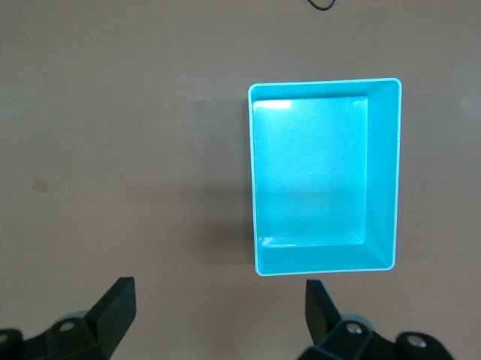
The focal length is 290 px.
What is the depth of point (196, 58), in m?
0.54
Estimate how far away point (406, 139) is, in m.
0.56
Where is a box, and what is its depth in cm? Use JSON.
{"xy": [324, 174], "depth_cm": 56.9}
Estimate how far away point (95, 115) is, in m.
0.56
